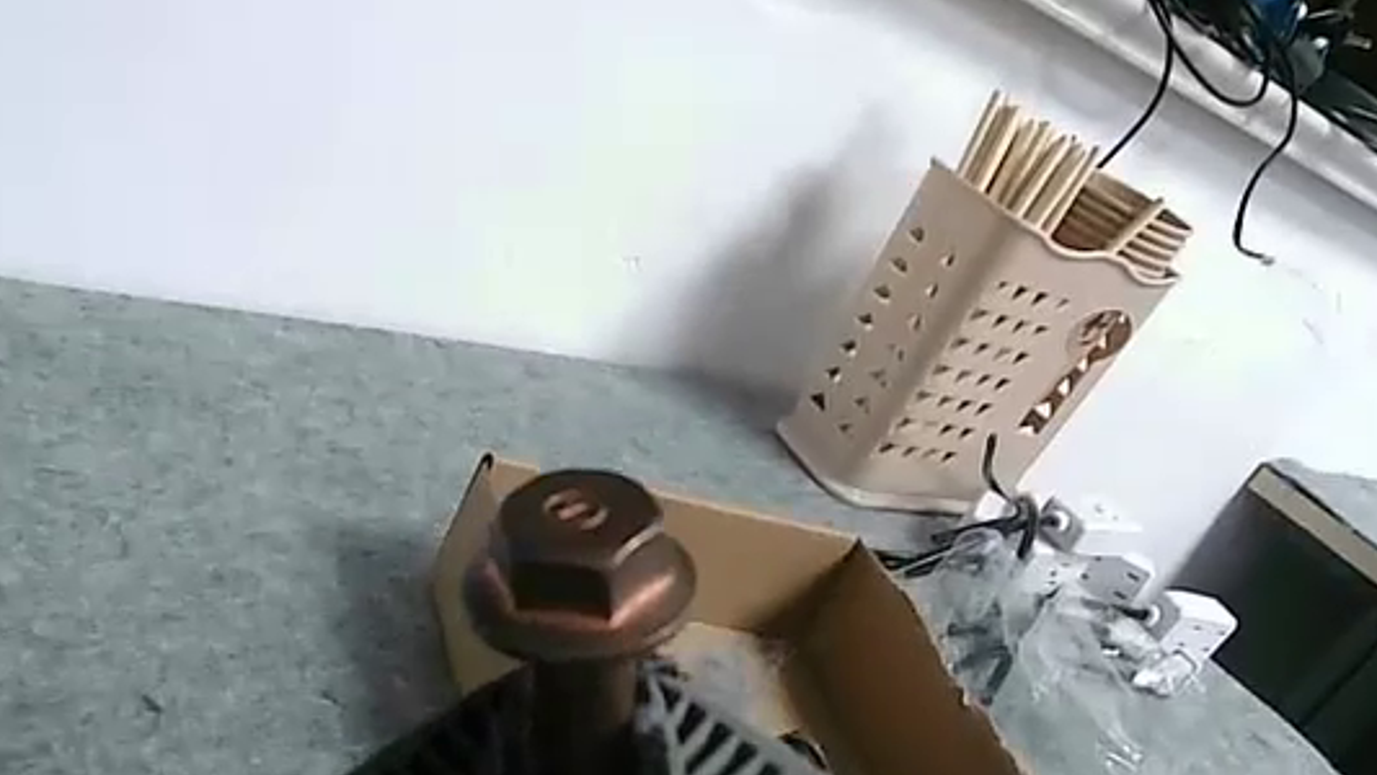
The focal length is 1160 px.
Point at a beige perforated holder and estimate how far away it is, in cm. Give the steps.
Location: (980, 329)
Edges: (879, 505), (1045, 238)
Size in the image = sqrt((1045 - 879)^2 + (505 - 238)^2) = 314 px
Physical size: about 14.9 cm
Distance from the camera = focal length * physical size / size in the image = 1160 * 14.9 / 314 = 55.0 cm
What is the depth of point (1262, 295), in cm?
82.4
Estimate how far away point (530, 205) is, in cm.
51.3
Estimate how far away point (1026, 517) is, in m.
0.573
